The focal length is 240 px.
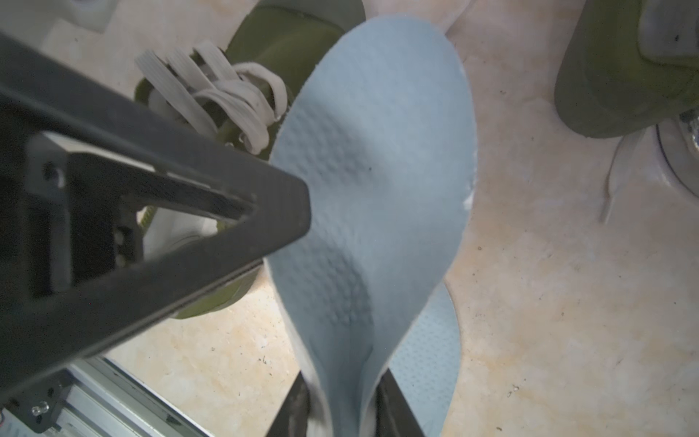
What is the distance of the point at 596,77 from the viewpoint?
5.94 inches

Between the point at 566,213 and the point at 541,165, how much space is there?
40 mm

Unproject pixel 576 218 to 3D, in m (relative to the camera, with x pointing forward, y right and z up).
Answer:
(0.191, 0.180, 0.009)

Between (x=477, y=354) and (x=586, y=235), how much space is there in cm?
12.2

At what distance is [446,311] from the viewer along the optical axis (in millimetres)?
205

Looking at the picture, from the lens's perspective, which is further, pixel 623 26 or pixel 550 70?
pixel 550 70

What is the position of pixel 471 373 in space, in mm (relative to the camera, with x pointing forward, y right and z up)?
(210, 107, -114)

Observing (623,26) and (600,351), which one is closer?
(623,26)

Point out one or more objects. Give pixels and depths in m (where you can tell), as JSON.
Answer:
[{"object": "table", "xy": [548, 303], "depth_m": 0.198}, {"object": "shoe", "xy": [288, 41]}]

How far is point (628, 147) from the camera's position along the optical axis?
0.599 feet

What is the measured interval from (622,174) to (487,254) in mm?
110

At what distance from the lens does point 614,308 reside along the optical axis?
192 mm

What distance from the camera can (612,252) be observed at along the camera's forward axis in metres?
0.19

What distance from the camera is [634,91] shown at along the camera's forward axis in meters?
0.14

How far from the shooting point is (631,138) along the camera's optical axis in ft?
0.60

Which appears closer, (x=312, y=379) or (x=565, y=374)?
(x=312, y=379)

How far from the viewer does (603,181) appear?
188 mm
